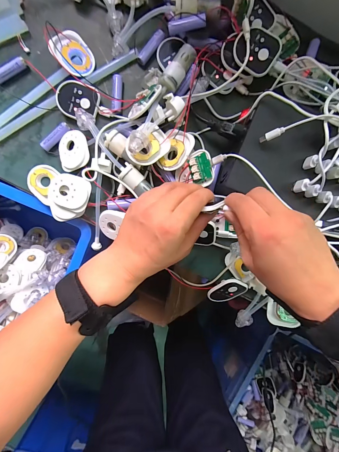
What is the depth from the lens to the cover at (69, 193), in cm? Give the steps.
Opposite edges: (49, 185), (89, 198)
Physical span across the line of sight ≈ 6.0 cm
Span in pixels = √((89 − 49)² + (198 − 185)²) = 42 px
Focal length ≈ 230 px
Distance = focal length × physical span ÷ span in pixels = 230 × 6.0 ÷ 42 = 32.9 cm
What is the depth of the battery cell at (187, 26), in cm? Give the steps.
Opposite edges: (168, 31), (206, 19)
Physical span across the line of sight ≈ 5.2 cm
Span in pixels = √((206 − 168)² + (31 − 19)²) = 40 px
Distance = focal length × physical span ÷ span in pixels = 230 × 5.2 ÷ 40 = 29.9 cm
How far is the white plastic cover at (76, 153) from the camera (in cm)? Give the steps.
Opposite edges: (73, 130), (73, 171)
Physical span across the line of sight ≈ 6.0 cm
Span in pixels = 171 − 130 = 41 px
Distance = focal length × physical span ÷ span in pixels = 230 × 6.0 ÷ 41 = 33.7 cm
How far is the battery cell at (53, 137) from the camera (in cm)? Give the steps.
Opposite edges: (43, 149), (67, 124)
Physical span across the line of sight ≈ 5.1 cm
Span in pixels = √((67 − 43)² + (149 − 124)²) = 35 px
Distance = focal length × physical span ÷ span in pixels = 230 × 5.1 ÷ 35 = 33.5 cm
